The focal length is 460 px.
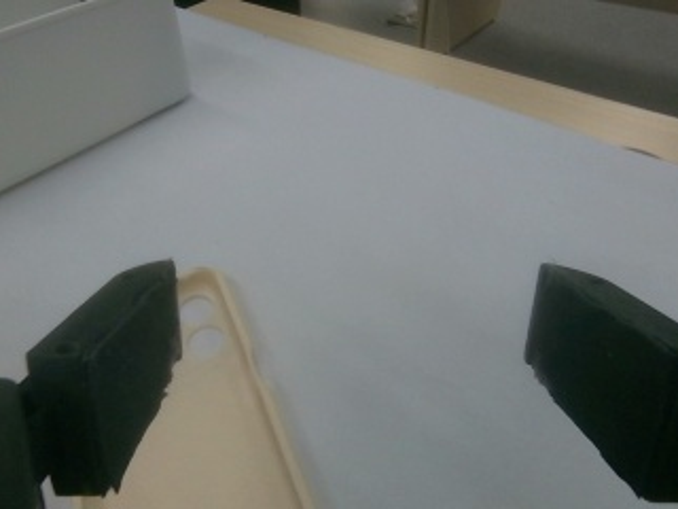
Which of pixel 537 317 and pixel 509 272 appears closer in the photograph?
pixel 537 317

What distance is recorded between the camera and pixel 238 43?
0.436 m

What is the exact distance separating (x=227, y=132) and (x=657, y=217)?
275mm

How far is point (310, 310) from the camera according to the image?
0.226 m

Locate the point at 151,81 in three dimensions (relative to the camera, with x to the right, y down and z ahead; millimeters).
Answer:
(-143, -131, 340)

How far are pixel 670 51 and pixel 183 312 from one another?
2.127 metres

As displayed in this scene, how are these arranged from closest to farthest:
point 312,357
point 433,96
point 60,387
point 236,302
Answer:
point 60,387
point 312,357
point 236,302
point 433,96

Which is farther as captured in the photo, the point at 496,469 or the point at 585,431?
the point at 496,469

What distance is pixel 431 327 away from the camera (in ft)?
0.709

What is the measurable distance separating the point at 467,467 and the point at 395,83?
0.292 metres

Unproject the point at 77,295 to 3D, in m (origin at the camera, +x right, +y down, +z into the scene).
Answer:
(-0.141, 0.022, 0.238)

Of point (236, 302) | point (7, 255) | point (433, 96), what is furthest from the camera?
point (433, 96)

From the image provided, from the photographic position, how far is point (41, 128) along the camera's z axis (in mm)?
295

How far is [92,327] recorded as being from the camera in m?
0.068

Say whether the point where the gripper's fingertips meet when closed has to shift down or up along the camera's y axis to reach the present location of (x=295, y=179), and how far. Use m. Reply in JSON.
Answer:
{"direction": "up", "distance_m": 0.057}

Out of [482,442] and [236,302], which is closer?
[482,442]

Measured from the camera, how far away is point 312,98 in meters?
0.363

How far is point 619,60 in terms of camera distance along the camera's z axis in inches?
68.05

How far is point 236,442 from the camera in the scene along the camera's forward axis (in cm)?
18.2

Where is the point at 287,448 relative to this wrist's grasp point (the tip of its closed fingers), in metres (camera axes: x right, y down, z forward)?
(-0.022, 0.066, 0.063)

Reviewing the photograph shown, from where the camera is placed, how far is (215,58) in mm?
419

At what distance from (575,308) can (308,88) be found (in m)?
0.332

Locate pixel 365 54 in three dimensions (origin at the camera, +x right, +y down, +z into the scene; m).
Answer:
(0.025, -0.198, 0.456)

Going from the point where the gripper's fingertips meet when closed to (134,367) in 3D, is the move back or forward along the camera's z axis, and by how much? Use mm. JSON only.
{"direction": "back", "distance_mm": 38}

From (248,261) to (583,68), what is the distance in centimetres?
184.1

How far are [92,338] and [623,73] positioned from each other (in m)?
2.008

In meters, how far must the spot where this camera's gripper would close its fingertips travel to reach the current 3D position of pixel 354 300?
0.117
